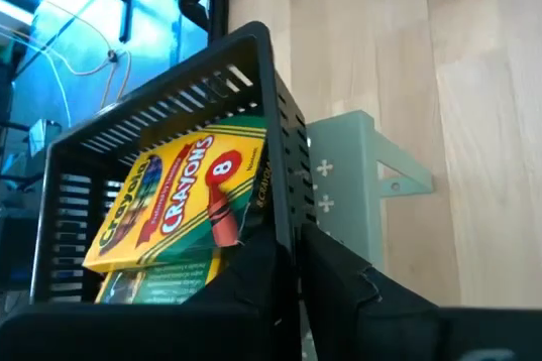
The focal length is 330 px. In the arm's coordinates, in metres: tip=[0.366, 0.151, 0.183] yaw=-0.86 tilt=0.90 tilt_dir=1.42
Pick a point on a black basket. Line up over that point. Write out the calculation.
Black basket: pixel (225, 84)
Where the gripper would land: (427, 259)
Gap right in the image: about -0.026 m
Gap up in the image: about 0.069 m
Image right, in the arm's axes = (cos(yaw), sin(yaw)) = (cos(-0.86), sin(-0.86)) = (0.652, -0.758)
Image up, in the arm's axes = (-sin(yaw), cos(yaw)) = (0.758, 0.652)
Move = gap right * image right + gap up * image up = -0.026 * (0.652, -0.758) + 0.069 * (0.758, 0.652) = (0.035, 0.065) m
Goal = tip + move = (0.366, 0.151) + (0.035, 0.065) = (0.401, 0.216) m
Distance to move = sqrt(0.035^2 + 0.065^2) = 0.074 m
Already lined up (within 0.02 m)? 0.074 >= 0.02, so no
